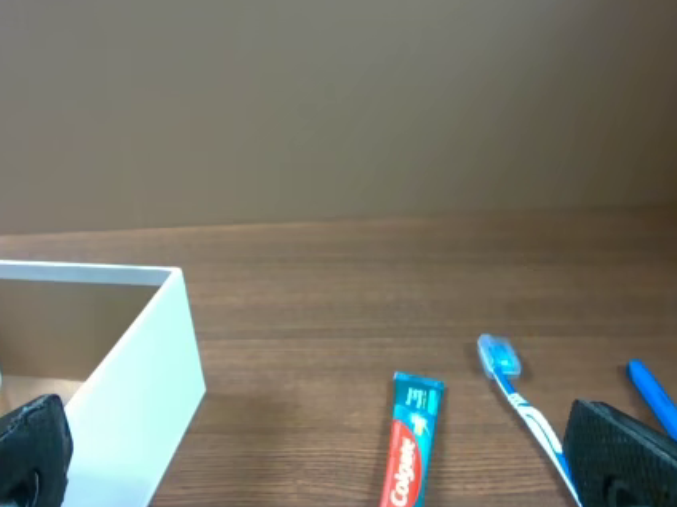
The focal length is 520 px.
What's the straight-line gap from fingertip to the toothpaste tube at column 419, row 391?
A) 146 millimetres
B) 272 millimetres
B
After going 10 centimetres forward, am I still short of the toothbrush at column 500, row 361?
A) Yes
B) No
A
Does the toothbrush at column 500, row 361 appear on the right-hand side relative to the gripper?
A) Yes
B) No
A
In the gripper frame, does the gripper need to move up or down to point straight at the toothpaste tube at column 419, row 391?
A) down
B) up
A
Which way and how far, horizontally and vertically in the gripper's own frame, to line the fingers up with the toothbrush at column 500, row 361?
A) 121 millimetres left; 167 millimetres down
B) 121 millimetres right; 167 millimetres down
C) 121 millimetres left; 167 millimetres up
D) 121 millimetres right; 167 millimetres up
B
